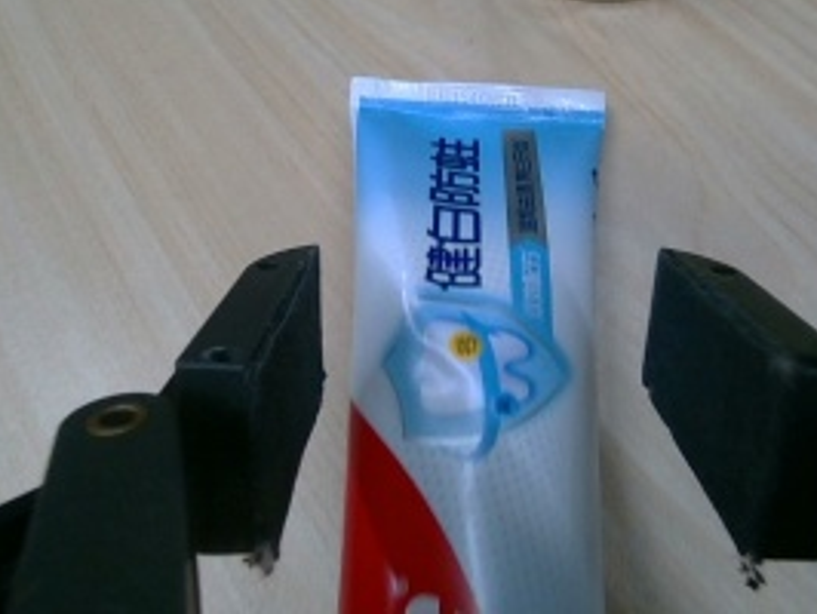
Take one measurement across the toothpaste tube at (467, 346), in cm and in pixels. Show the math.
True size: about 4.2 cm
Edge pixels: (354, 346), (588, 346)
Apparent size = 588 - 354 = 234 px
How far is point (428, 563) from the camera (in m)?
0.104
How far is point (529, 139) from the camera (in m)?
0.144
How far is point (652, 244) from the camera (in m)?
0.146
